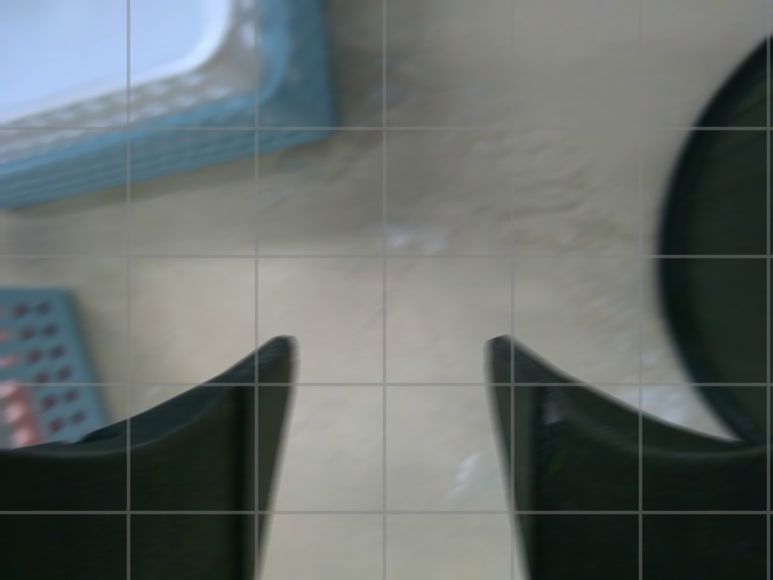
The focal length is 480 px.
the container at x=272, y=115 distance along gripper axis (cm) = 11
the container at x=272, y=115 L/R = left
